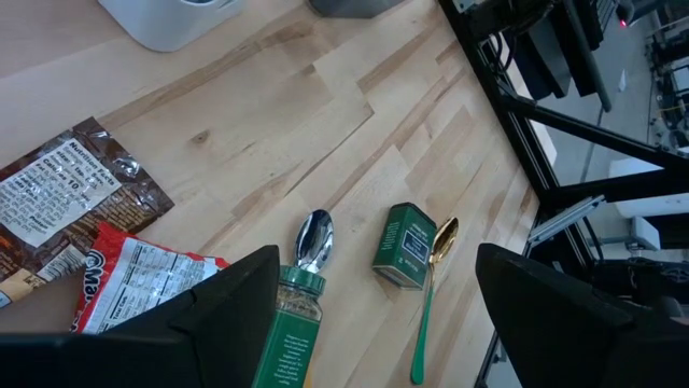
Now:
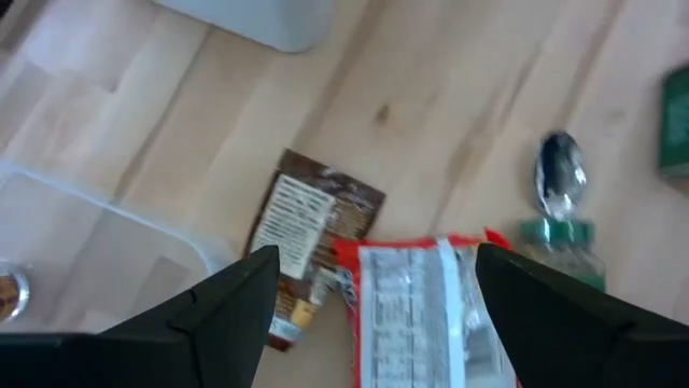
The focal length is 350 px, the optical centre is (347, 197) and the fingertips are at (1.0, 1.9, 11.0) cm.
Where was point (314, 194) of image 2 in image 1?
[100, 172]
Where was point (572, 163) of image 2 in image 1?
[326, 232]
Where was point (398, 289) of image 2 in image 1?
[150, 288]
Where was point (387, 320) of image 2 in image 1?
[124, 315]
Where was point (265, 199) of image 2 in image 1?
[34, 151]
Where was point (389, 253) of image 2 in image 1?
[155, 253]
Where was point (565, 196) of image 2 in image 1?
[314, 261]
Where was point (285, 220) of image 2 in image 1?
[50, 182]
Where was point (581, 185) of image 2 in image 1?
[327, 251]
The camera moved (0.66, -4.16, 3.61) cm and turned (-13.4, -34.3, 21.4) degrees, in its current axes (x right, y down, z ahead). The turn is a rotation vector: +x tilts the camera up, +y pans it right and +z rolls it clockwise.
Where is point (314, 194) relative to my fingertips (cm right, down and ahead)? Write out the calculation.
Same point in image 1: (100, 172)
Lens distortion: small
Without the rotation = (100, 172) rotated by (13.4, 34.3, -21.4) degrees = (329, 142)
Shift in y = 142 − 194 = -52 px
Pixels from centre = 142 − 197 = -55 px
Depth = (focal length × move down − pixels from centre × move ahead) / shift = (350 × (-4.16) − (-55) × 3.61) / (-52) = (-1456 − (-198.55)) / (-52) = -1257.45 / (-52) = 24.2 cm
Right of the camera = (x − centre x) × depth / focal length = (314 − 347) × 24.2 / 350 = -2.3 cm
Down from the camera = (y − centre y) × depth / focal length = (194 − 197) × 24.2 / 350 = -0.2 cm
From the fingertips = (right, down, depth) − fingertips = (-2.3, -0.2, 24.2) − (1.0, 1.9, 11.0) = (-3.3, -2.1, 13.2) cm
Between the fingers? no
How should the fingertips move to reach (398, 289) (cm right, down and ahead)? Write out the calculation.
Same point in image 1: (150, 288)
Lens distortion: small
Without the rotation = (150, 288) rotated by (13.4, 34.3, -21.4) degrees = (401, 218)
Shift in y = 218 − 289 = -71 px
Pixels from centre = 218 − 197 = 21 px
Depth = (focal length × move down − pixels from centre × move ahead) / shift = (350 × (-4.16) − 21 × 3.61) / (-71) = (-1456 − 75.81) / (-71) = -1531.81 / (-71) = 21.6 cm
Right of the camera = (x − centre x) × depth / focal length = (398 − 347) × 21.6 / 350 = 3.1 cm
Down from the camera = (y − centre y) × depth / focal length = (289 − 197) × 21.6 / 350 = 5.7 cm
From the fingertips = (right, down, depth) − fingertips = (3.1, 5.7, 21.6) − (1.0, 1.9, 11.0) = (2.1, 3.8, 10.6) cm
Between the fingers? no
